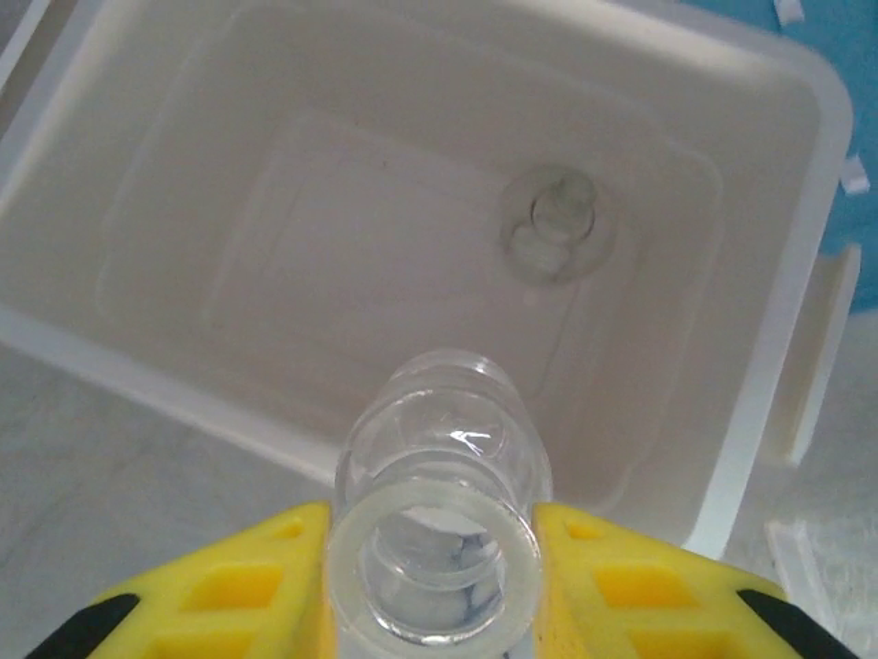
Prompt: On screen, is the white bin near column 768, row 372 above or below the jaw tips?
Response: Above.

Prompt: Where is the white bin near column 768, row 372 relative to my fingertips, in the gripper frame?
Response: Right: 5.1 inches, down: 1.2 inches and forward: 4.3 inches.

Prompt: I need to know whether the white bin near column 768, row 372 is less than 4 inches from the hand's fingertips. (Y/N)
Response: N.

